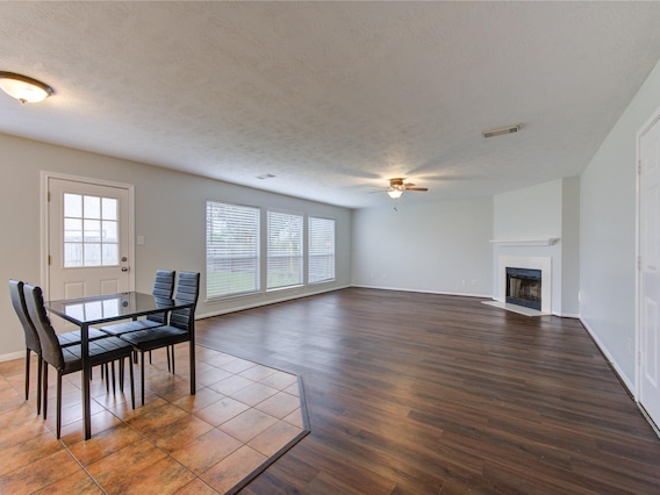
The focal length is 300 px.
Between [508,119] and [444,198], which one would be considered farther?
[444,198]

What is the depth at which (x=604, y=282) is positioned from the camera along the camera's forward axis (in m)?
3.32

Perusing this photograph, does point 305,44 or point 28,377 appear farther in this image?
point 28,377

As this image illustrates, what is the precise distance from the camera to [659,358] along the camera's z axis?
193 centimetres

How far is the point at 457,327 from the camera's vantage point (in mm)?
4672

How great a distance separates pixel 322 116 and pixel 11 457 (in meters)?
3.22

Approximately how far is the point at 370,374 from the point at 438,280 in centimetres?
554

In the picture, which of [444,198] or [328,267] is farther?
[328,267]

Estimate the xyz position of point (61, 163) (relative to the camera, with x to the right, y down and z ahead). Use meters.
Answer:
(-3.27, -1.03, 3.84)

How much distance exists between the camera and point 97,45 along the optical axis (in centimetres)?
189

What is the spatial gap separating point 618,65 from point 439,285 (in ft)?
21.1

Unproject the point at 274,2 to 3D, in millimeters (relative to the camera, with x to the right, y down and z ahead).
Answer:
(-269, -1210, 1512)

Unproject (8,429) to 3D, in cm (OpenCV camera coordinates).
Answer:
(-221, 126, 219)

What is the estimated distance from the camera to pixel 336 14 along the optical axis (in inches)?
61.9

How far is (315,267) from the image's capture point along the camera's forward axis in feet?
27.1

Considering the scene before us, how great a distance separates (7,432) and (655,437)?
4.34 meters

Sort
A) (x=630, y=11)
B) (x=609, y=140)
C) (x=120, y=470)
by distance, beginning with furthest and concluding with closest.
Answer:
(x=609, y=140) → (x=120, y=470) → (x=630, y=11)

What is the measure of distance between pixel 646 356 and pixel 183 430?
3.39 m

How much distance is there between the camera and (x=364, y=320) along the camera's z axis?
17.2 feet

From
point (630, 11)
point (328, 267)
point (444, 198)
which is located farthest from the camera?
point (328, 267)

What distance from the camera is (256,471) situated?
174 centimetres

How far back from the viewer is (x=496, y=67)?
2.00 metres

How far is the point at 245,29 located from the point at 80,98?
5.89 feet
